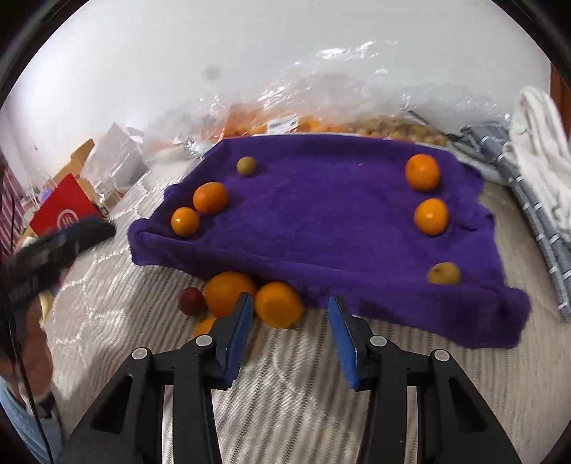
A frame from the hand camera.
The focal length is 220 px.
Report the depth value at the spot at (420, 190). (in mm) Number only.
204
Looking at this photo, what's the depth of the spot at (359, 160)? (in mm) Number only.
258
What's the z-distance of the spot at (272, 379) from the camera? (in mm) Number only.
126
